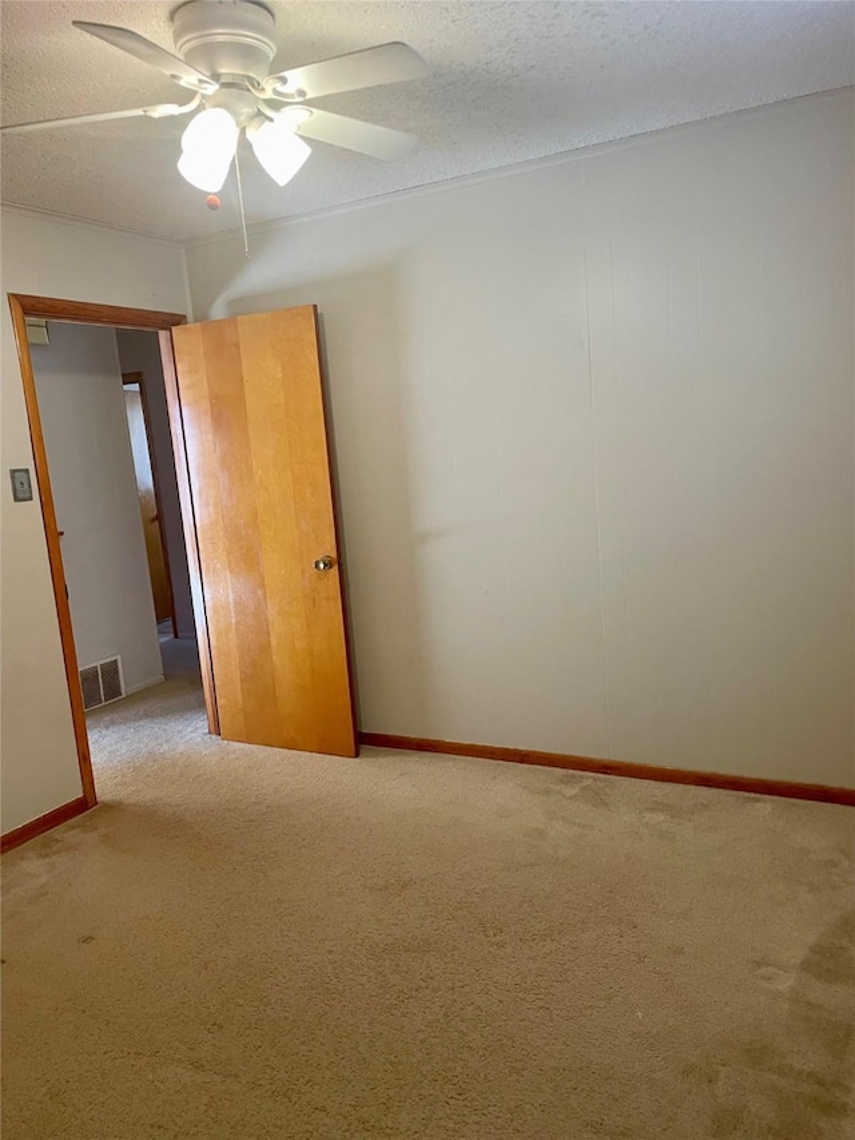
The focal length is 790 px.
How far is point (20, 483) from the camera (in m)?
3.064
